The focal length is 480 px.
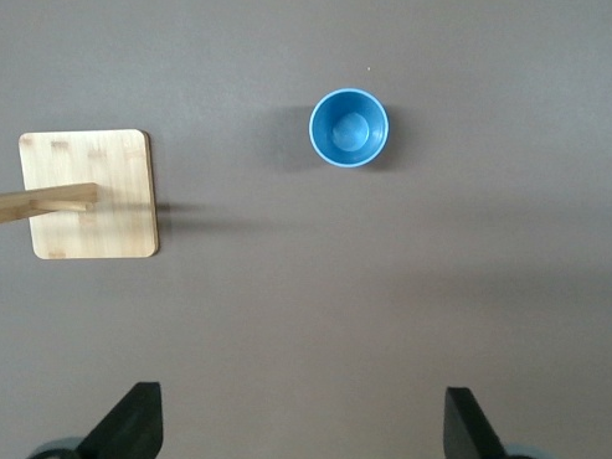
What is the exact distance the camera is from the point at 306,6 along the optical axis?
568mm

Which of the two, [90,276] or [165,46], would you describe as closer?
[165,46]

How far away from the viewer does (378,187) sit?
59.6cm

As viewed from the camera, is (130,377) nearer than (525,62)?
No

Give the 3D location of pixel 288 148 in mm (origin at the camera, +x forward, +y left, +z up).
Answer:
(598, 21, 100)

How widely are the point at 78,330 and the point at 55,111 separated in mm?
289

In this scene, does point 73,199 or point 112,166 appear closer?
point 73,199

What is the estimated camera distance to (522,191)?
1.903ft

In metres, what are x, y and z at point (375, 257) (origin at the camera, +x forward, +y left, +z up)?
(0.611, -0.089, -0.036)

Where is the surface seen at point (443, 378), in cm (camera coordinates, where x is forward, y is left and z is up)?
(62.9, -18.4, -19.9)

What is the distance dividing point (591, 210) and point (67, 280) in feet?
2.23

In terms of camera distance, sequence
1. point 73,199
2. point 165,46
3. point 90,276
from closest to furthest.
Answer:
point 73,199 → point 165,46 → point 90,276

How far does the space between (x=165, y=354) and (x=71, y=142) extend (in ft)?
0.98

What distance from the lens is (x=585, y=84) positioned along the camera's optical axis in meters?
0.55

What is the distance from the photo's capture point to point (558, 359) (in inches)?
24.05

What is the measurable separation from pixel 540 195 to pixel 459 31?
0.726ft

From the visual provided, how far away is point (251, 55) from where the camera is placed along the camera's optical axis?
58.3 cm

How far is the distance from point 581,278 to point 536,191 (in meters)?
0.13

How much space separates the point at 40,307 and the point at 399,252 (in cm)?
48.5

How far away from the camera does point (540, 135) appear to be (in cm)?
56.7

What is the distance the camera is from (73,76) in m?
0.61

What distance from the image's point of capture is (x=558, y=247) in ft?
1.93

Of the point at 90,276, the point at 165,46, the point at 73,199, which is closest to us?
the point at 73,199
